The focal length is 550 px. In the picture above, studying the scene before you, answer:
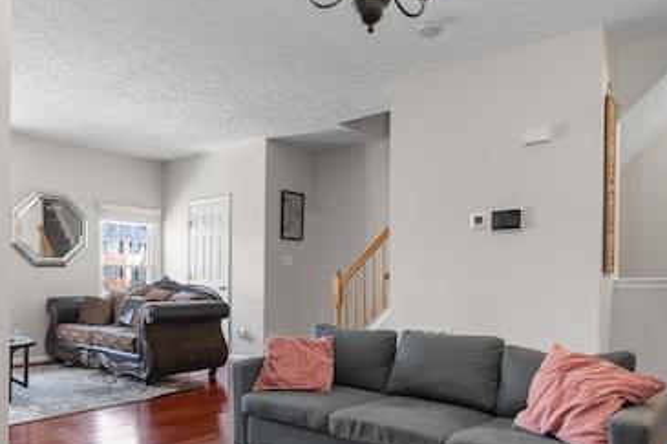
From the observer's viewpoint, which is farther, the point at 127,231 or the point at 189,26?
the point at 127,231

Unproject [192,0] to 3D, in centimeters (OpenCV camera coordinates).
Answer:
(-88, -136, 351)

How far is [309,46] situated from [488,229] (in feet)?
6.29

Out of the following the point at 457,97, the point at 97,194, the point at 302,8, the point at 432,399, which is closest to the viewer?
the point at 432,399

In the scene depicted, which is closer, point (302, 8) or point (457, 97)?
point (302, 8)

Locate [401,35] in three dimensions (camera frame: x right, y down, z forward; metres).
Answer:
(0.46, -1.29, 4.02)

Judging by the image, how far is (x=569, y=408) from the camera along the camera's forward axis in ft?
7.40

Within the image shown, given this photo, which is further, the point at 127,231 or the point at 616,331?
the point at 127,231

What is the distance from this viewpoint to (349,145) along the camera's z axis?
7281 millimetres

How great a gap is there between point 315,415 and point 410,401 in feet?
1.75

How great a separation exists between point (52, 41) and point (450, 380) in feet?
11.8

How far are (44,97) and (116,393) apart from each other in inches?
113

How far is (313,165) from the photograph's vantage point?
7.57 metres

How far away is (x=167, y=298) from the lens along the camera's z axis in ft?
19.8

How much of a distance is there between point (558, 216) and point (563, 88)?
0.89 metres

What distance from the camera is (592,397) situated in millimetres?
2212

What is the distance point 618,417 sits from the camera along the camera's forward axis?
2.02 metres

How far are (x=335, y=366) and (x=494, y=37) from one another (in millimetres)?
2567

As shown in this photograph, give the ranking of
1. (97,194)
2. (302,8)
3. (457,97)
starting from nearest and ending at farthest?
(302,8) → (457,97) → (97,194)

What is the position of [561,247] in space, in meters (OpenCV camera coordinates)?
(1.59, 0.19, 3.93)

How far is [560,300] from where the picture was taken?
390cm

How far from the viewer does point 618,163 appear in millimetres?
4476

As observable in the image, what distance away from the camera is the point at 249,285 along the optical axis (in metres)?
6.90
